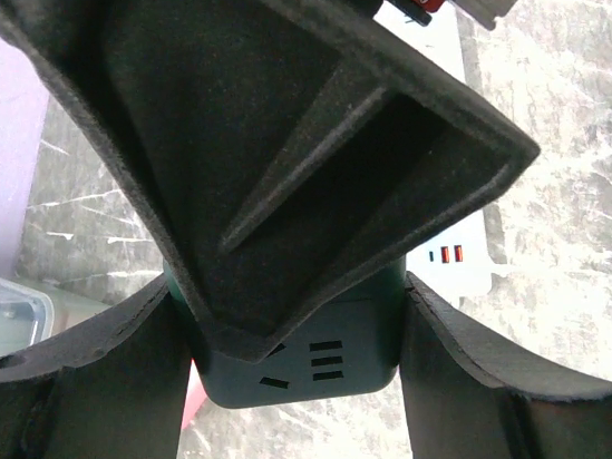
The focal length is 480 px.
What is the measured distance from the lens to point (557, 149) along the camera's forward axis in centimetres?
36.6

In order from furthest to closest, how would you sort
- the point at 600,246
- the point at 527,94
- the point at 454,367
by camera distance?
the point at 527,94 → the point at 600,246 → the point at 454,367

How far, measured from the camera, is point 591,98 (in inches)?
14.21

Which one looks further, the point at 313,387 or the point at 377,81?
the point at 313,387

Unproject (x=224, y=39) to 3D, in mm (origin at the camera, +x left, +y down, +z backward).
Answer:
(11, -25, -64)

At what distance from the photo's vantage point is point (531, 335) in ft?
1.168

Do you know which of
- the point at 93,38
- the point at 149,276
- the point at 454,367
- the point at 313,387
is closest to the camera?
the point at 93,38

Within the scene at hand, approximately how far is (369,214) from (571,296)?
0.327m

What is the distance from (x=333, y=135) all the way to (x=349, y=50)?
1.2 centimetres

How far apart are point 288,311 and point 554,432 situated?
56 mm

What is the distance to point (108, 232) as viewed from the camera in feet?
1.864

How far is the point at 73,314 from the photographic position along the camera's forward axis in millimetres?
456

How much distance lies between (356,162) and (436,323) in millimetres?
41

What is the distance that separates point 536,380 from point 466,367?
1.2cm

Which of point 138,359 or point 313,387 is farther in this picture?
point 313,387

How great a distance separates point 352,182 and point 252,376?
69 millimetres

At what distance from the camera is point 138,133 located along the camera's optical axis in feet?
0.232

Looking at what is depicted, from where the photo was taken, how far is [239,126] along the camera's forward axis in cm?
7.2

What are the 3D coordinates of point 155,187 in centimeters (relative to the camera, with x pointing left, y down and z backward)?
(2.4, -0.7, -7.6)

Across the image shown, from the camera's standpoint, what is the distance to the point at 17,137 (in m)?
0.630

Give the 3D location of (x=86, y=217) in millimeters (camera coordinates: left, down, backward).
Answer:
(265, -14, -589)

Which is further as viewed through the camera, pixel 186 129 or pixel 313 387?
pixel 313 387

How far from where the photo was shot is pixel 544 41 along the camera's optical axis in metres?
0.383
